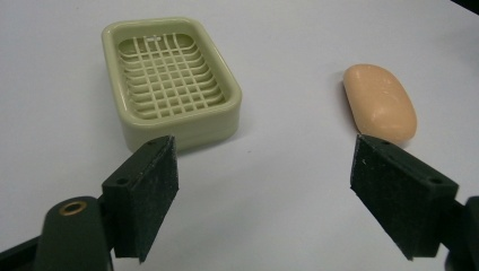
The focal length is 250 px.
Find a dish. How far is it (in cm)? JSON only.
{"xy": [170, 79], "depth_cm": 19.3}
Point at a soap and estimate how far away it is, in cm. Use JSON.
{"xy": [380, 101], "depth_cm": 20.5}
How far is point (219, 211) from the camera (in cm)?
15.3
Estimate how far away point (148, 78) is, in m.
0.190
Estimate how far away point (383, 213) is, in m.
0.081
